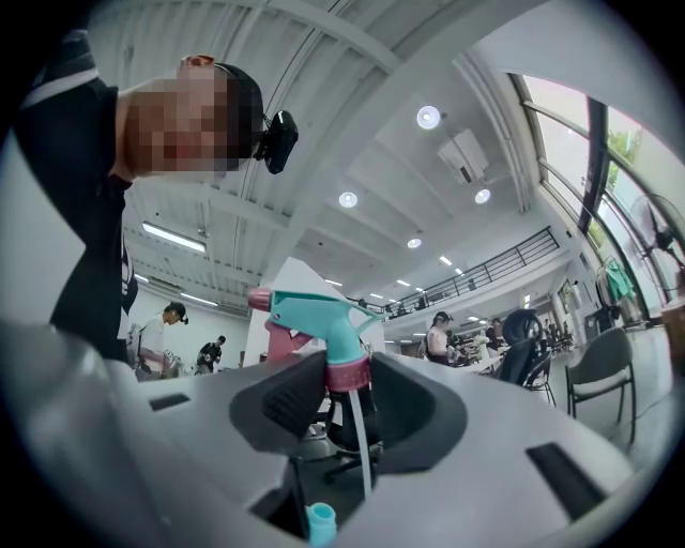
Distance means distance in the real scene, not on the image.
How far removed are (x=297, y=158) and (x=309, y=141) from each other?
0.708 feet

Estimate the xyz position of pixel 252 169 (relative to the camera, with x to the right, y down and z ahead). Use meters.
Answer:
(-0.995, -1.057, 1.363)

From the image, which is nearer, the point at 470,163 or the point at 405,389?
the point at 405,389

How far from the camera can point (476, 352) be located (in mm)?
1715

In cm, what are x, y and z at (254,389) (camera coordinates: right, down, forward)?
(-3.8, 4.8, 5.1)

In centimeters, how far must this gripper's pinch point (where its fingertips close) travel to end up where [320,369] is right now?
2.0

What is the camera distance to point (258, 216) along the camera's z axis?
172.7 centimetres

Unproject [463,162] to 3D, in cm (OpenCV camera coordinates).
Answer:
(277.9, -262.5, 292.3)

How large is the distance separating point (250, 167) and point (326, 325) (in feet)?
6.320

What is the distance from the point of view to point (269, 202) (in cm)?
175.1

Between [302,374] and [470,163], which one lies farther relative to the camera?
[470,163]

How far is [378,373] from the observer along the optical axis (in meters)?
0.094

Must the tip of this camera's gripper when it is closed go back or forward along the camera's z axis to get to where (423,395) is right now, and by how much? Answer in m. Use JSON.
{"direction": "back", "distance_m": 0.049}

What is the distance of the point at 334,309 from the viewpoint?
4.45 inches

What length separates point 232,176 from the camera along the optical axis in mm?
1393

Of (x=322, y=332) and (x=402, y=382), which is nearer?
(x=402, y=382)

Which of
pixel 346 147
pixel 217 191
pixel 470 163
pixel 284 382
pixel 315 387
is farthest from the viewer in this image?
pixel 470 163

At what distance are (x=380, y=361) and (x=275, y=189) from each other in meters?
1.990

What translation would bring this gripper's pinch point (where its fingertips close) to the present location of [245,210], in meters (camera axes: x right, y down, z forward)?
(-1.207, -0.778, 1.549)

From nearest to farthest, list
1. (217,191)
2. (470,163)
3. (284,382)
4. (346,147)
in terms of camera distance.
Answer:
(284,382) < (346,147) < (217,191) < (470,163)

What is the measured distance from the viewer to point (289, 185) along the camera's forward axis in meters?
1.580

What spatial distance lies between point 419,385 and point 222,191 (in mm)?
2362

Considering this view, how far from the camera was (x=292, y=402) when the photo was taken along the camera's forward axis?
0.068m

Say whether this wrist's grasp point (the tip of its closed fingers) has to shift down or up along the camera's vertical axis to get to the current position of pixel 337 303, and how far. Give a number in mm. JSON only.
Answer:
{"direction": "up", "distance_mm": 30}

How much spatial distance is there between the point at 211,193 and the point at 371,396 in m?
2.352

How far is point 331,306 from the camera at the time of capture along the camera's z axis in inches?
4.49

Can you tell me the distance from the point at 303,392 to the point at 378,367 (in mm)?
49
